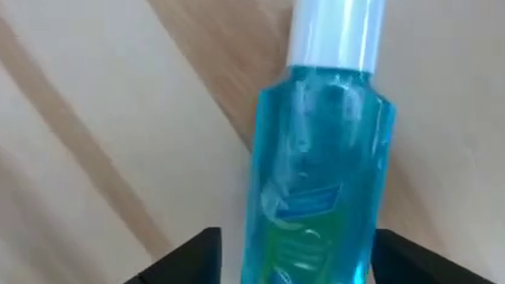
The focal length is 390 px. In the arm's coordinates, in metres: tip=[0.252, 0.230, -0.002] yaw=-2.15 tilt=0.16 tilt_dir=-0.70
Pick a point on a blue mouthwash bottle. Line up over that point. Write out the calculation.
Blue mouthwash bottle: pixel (325, 118)
Going straight down, the gripper lands at: (298, 243)
Gap right in the picture ~ 0.004 m
Gap up in the picture ~ 0.035 m
Picture right, in the arm's axes = (cos(yaw), sin(yaw)) = (cos(-2.15), sin(-2.15)) = (-0.547, -0.837)
Picture up, in the arm's axes = (-sin(yaw), cos(yaw)) = (0.837, -0.547)
Move = gap right * picture right + gap up * picture up = 0.004 * (-0.547, -0.837) + 0.035 * (0.837, -0.547) = (0.027, -0.022) m
New position = tip + move = (0.252, 0.230) + (0.027, -0.022) = (0.279, 0.208) m
Distance to move = sqrt(0.027**2 + (-0.022)**2) = 0.035 m
Already lined up (within 0.02 m)? 0.035 >= 0.02, so no
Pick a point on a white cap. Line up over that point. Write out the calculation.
White cap: pixel (338, 4)
Going straight down, the gripper lands at: (298, 243)
Gap right in the picture ~ 0.008 m
Gap up in the picture ~ 0.061 m
Picture right, in the arm's axes = (cos(yaw), sin(yaw)) = (cos(-2.15), sin(-2.15)) = (-0.547, -0.837)
Picture up, in the arm's axes = (-sin(yaw), cos(yaw)) = (0.837, -0.547)
Move = gap right * picture right + gap up * picture up = 0.008 * (-0.547, -0.837) + 0.061 * (0.837, -0.547) = (0.047, -0.040) m
New position = tip + move = (0.252, 0.230) + (0.047, -0.040) = (0.299, 0.190) m
Distance to move = sqrt(0.047**2 + (-0.040)**2) = 0.062 m
Already lined up (within 0.02 m)? 0.062 >= 0.02, so no
